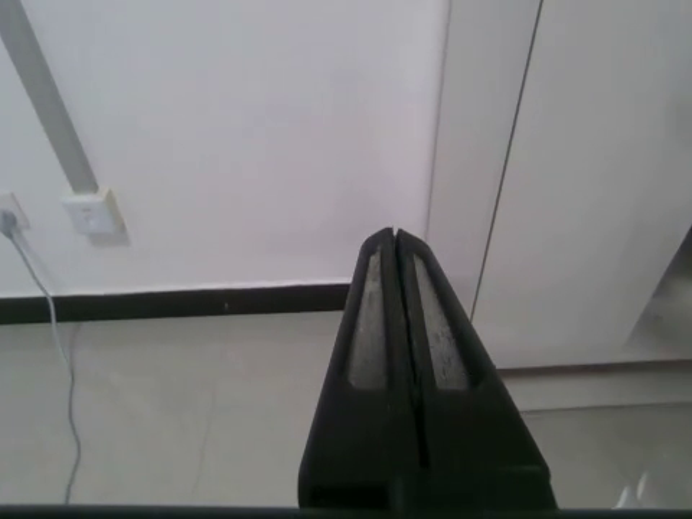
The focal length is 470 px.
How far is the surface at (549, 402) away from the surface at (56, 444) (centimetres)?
roughly 69.5 cm

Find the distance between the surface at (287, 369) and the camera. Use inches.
roughly 28.4 in

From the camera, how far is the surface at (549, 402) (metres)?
roughly 0.673 m

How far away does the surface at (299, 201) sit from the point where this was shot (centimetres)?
roughly 67.6 cm

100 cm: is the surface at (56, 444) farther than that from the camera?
nope

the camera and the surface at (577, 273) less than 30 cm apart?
nope

